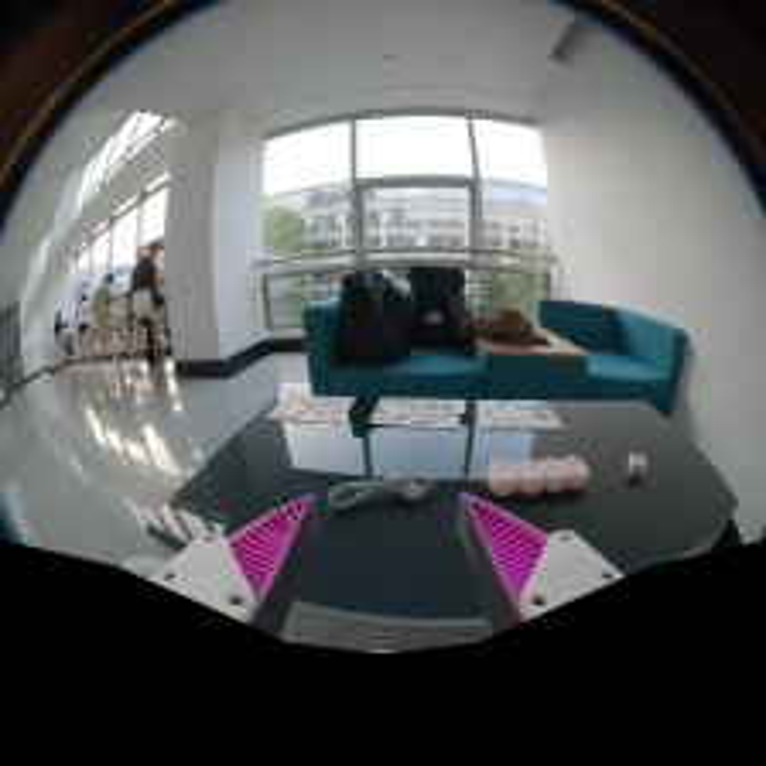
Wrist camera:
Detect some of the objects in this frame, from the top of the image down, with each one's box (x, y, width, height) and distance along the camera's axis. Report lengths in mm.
1. black backpack: [407, 267, 58, 82]; 1454 mm
2. black backpack: [339, 274, 71, 92]; 1133 mm
3. teal sofa: [304, 298, 281, 102]; 1097 mm
4. brown bag: [472, 308, 75, 37]; 1139 mm
5. printed paper sheet: [267, 393, 89, 31]; 779 mm
6. printed paper sheet: [479, 400, 85, 31]; 702 mm
7. printed paper sheet: [369, 400, 96, 27]; 746 mm
8. pink bubble object: [564, 455, 28, 37]; 421 mm
9. pink bubble object: [486, 458, 34, 38]; 431 mm
10. pink bubble object: [540, 458, 31, 34]; 415 mm
11. pink bubble object: [520, 458, 27, 38]; 424 mm
12. white coiled cable: [328, 475, 106, 35]; 445 mm

